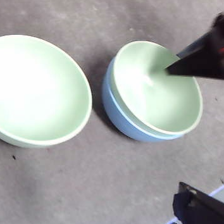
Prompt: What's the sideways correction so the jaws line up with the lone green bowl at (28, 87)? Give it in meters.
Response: 0.065 meters to the left.

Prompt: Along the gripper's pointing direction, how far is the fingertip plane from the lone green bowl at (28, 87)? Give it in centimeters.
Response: 24.1 centimeters.

